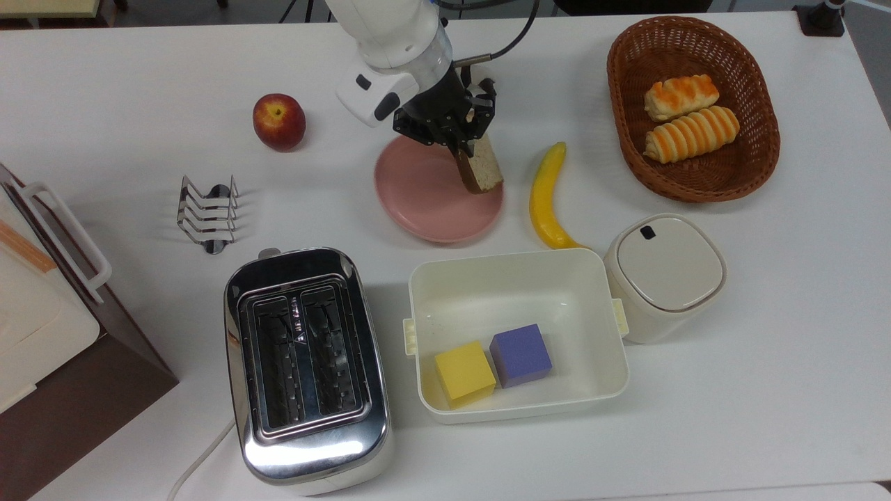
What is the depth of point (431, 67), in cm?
63.0
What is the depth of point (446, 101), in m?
0.688
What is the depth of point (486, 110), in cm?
72.8
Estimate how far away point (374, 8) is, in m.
0.546
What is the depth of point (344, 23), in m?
0.573
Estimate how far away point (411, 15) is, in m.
0.571
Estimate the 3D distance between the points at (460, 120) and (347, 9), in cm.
23.1
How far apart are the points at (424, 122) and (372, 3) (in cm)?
21.3
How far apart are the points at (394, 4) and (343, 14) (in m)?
0.047
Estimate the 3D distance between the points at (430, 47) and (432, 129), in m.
0.156
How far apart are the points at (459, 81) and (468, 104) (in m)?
0.033
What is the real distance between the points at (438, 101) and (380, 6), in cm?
15.2
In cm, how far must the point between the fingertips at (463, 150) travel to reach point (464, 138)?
4.9
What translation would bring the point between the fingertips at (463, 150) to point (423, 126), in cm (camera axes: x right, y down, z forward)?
-5.3, -2.5, -3.3
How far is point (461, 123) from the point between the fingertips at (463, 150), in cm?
7.1
